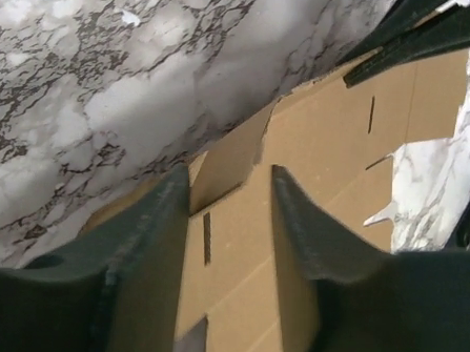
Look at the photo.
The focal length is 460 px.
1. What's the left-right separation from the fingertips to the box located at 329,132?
5.4 centimetres right
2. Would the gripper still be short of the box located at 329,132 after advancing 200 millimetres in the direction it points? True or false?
false
